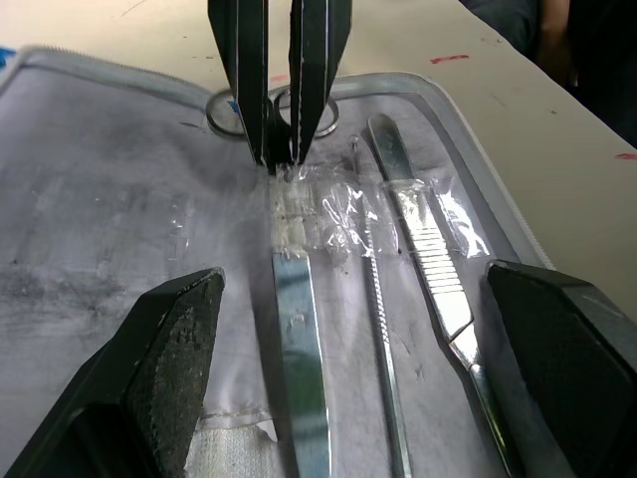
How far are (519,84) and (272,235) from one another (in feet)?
0.468

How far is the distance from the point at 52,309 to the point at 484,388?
10.0 centimetres

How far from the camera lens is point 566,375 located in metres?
0.068

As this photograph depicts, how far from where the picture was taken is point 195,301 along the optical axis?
0.254 ft

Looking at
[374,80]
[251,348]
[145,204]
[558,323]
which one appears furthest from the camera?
[374,80]

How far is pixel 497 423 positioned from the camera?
0.080m

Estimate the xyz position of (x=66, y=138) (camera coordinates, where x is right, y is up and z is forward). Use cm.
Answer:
(-8.6, 3.4, 13.2)

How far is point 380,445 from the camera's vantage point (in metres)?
0.076

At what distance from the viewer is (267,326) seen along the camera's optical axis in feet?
0.310

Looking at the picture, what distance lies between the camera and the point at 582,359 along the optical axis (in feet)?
0.211

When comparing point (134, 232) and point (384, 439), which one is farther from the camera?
point (134, 232)

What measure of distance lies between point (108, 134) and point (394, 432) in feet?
0.429

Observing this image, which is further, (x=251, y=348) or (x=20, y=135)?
(x=20, y=135)

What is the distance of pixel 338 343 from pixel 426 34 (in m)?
0.194

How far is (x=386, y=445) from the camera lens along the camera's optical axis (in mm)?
76

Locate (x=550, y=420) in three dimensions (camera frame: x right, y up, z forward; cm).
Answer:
(4.5, -3.5, 7.5)

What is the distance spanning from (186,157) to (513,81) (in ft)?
0.489

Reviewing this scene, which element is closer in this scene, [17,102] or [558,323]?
[558,323]

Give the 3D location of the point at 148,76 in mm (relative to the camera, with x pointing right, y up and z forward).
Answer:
(-71, 67, 161)

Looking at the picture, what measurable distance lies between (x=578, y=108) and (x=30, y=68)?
0.719 feet

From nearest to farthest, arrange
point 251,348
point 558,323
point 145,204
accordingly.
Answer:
1. point 558,323
2. point 251,348
3. point 145,204

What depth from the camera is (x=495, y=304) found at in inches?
3.80

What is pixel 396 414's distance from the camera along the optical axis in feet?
0.263
